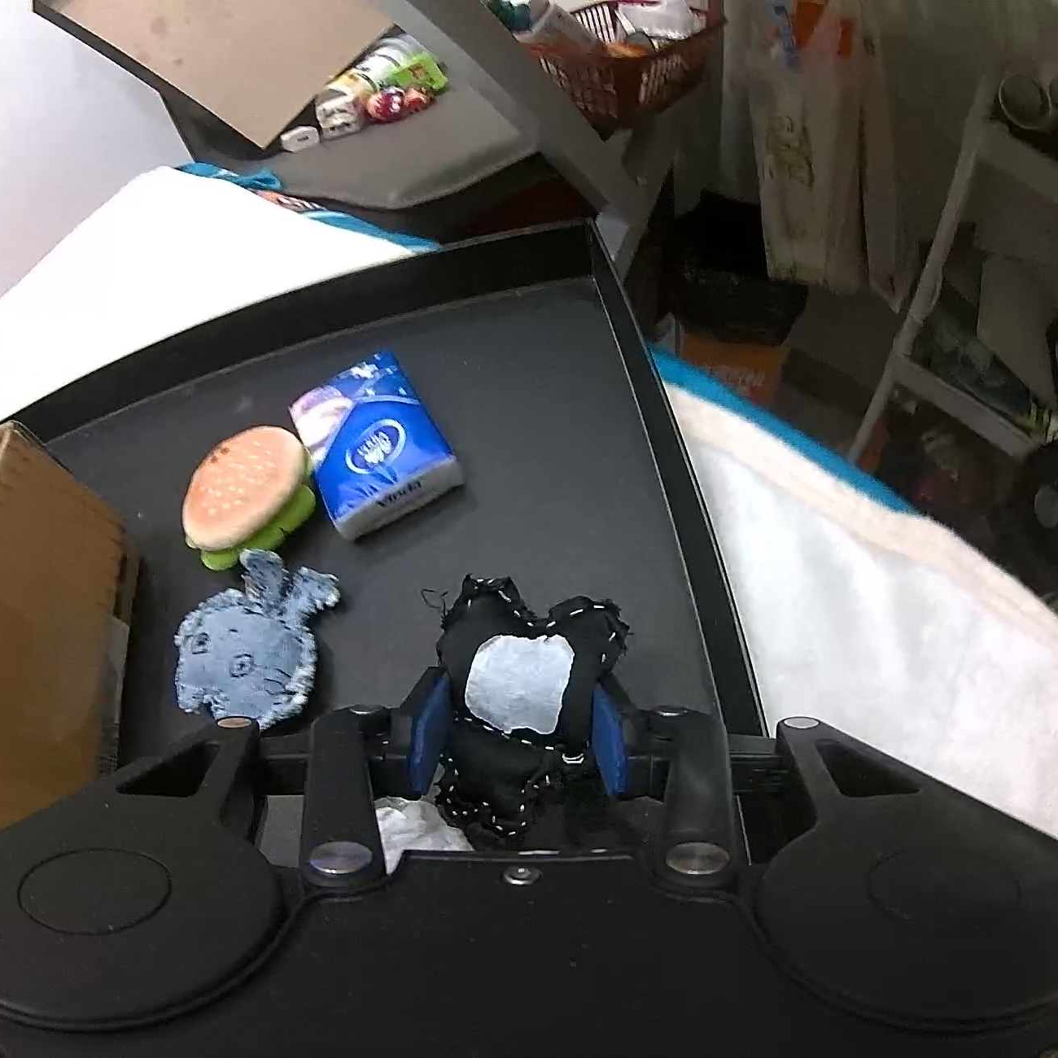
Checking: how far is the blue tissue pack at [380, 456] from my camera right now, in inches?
8.8
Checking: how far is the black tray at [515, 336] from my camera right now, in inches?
10.7
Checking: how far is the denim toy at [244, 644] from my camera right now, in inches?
7.8
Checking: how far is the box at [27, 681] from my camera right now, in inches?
5.8
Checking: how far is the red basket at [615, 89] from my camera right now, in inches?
15.4
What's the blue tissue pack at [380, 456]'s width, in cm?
5.1
